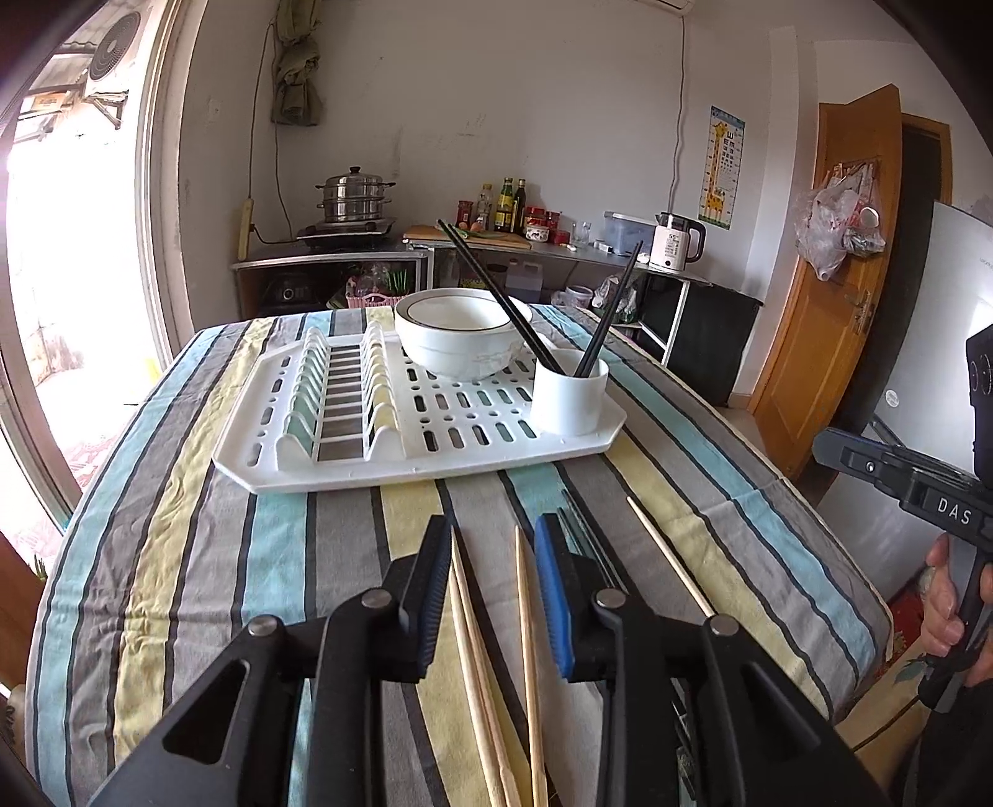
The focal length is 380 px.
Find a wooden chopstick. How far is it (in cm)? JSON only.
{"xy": [532, 668], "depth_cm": 18.0}
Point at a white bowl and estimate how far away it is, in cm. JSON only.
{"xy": [460, 334], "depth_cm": 35.4}
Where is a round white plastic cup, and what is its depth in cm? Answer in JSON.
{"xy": [566, 405], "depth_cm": 33.2}
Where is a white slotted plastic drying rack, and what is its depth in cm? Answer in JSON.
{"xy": [336, 413], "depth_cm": 35.3}
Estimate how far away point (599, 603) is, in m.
0.074
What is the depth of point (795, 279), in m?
1.473
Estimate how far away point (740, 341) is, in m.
1.736
